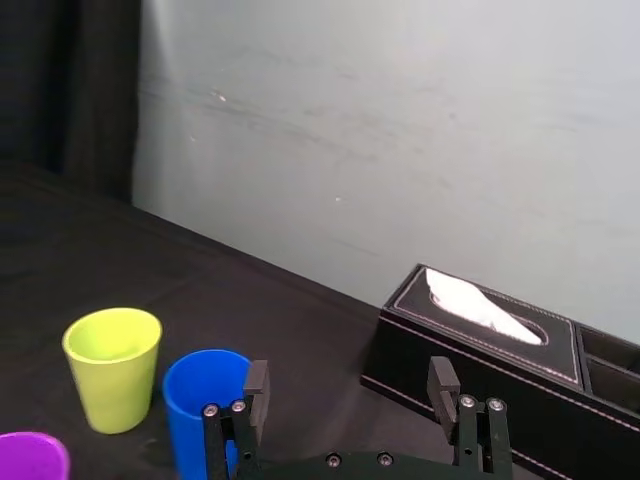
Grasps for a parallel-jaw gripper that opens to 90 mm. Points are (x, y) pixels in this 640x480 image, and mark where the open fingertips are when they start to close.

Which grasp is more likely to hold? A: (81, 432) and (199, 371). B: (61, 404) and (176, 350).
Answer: B

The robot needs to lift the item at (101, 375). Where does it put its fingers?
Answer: [[49, 375], [174, 354]]

